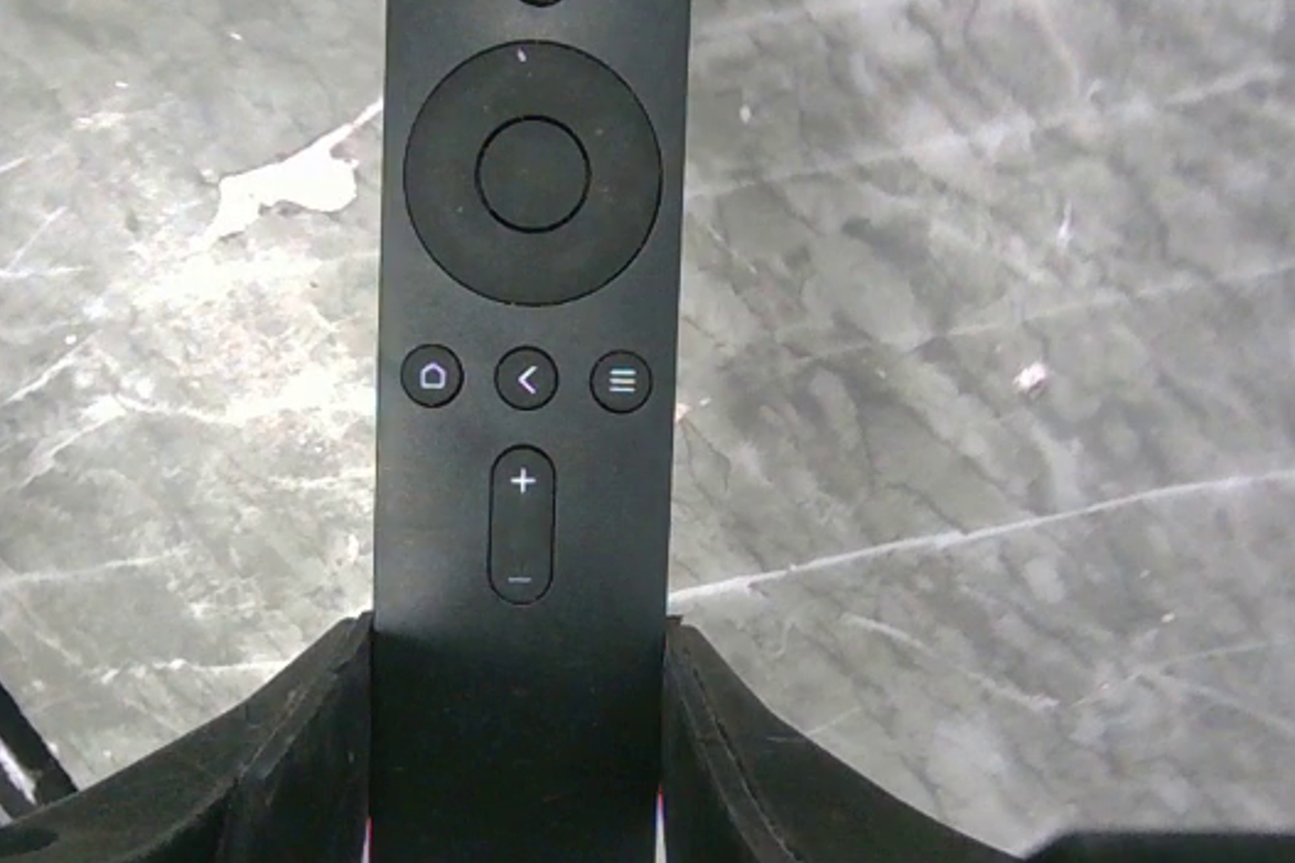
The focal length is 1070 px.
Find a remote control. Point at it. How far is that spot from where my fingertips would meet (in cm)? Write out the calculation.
Where the fingertips would meet: pixel (518, 643), depth ≈ 14.9 cm
Remote control: pixel (536, 11), depth ≈ 12.9 cm
Forward = object depth − fingertip depth = 12.9 − 14.9 = -2.0 cm
Right of the fingertips ≈ 0.3 cm
Down from the fingertips ≈ -7.9 cm
Straight-line distance = √(forward² + right² + down²) = √((-2.0)² + 0.3² + (-7.9)²) = 8.2 cm
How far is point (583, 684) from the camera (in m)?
0.136
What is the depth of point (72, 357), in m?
0.228
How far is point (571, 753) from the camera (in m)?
0.136
